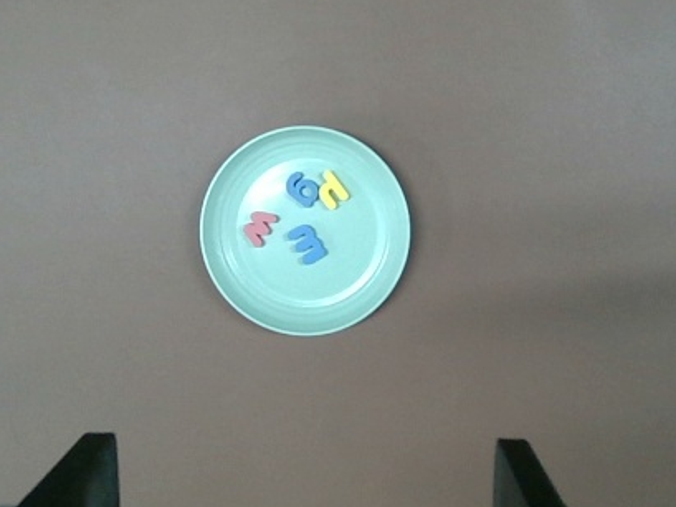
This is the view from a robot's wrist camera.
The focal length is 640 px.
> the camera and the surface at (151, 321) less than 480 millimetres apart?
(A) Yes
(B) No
B
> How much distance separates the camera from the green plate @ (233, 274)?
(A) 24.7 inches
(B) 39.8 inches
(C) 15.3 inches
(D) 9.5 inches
A
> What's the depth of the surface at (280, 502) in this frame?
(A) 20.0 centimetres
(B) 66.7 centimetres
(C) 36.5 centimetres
B
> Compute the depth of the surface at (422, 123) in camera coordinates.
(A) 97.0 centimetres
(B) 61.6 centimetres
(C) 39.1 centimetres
B
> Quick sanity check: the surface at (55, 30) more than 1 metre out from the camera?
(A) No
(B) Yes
A
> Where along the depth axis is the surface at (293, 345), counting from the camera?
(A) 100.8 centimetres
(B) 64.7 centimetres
B
